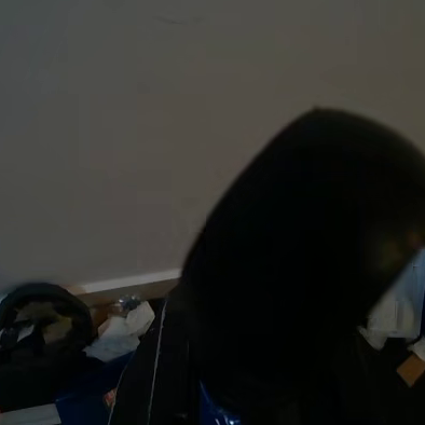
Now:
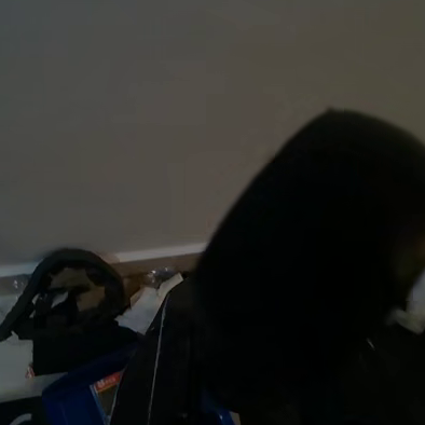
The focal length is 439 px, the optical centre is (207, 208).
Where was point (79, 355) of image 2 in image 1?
[46, 388]
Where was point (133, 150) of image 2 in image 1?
[94, 190]
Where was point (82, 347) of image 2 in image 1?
[49, 380]
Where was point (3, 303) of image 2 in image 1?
out of view
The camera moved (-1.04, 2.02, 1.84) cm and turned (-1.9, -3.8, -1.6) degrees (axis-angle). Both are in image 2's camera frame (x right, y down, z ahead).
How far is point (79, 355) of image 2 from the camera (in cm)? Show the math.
Same point in image 1: (46, 388)
Lens distortion: small
With the camera's turn undone = (46, 388) rotated by (1.9, 3.8, 1.6) degrees = (76, 364)
Shift in y = 364 − 355 = 9 px, too small to triangulate
Depth ≈ 63.0 cm
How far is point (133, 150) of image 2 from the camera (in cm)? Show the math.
Same point in image 1: (94, 190)
Lens distortion: small
With the camera's turn undone = (94, 190) rotated by (1.9, 3.8, 1.6) degrees = (125, 173)
Shift in y = 173 − 150 = 23 px
Pixels from centre = 173 − 208 = -35 px
Depth = (focal length × move down − pixels from centre × move ahead) / shift = (439 × 2.02 − (-35) × 1.84) / 23 = (886.78 − (-64.4)) / 23 = 951.18 / 23 = 41.4 cm
